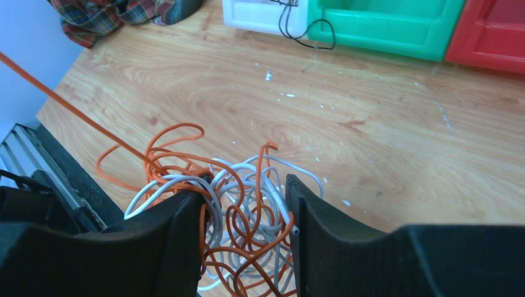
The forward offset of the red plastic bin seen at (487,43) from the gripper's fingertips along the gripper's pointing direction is 9 centimetres.
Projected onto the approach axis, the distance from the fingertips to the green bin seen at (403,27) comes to 12 centimetres.
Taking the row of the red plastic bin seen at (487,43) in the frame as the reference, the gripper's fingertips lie below it.
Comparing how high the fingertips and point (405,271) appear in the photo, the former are higher.
